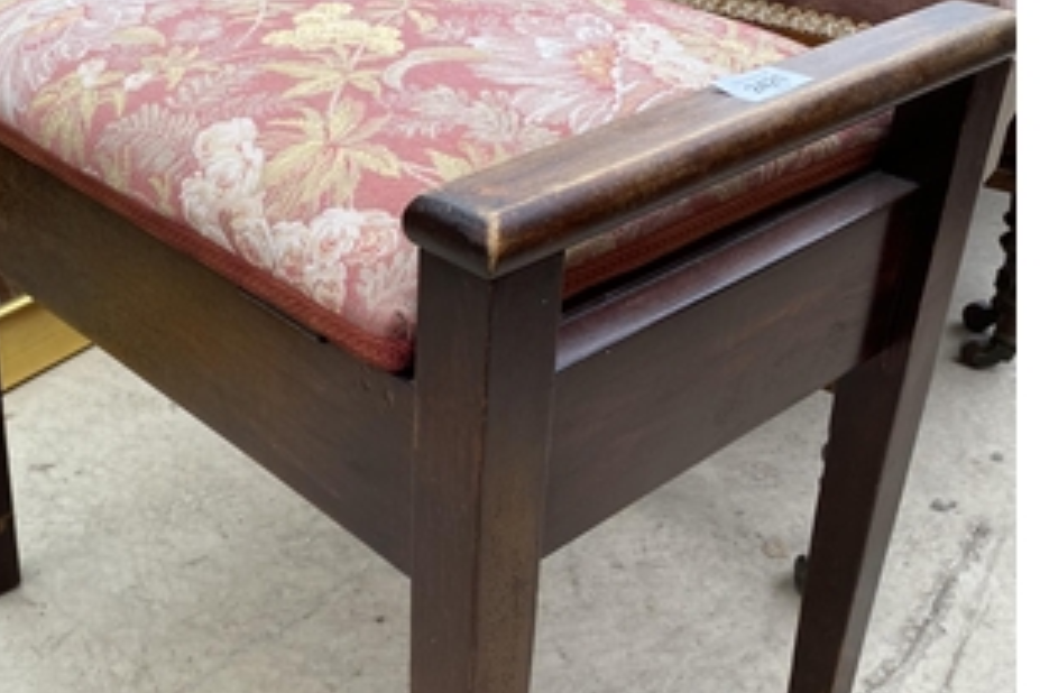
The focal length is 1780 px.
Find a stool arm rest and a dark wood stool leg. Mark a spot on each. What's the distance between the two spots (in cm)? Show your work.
Stool arm rest: pixel (695, 139), depth ~ 80.5 cm
Dark wood stool leg: pixel (472, 634), depth ~ 87.2 cm
Gap across the image ~ 25.4 cm
Depth gap = 87.2 - 80.5 = 6.7 cm
Total distance = sqrt(gap across the image**2 + depth gap**2) = sqrt(25.4**2 + 6.7**2) = 26.3 cm
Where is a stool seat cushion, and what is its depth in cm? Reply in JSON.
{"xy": [338, 102], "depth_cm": 94.4}
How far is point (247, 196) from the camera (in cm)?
91.1
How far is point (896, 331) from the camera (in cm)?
108.9
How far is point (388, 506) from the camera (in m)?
0.914
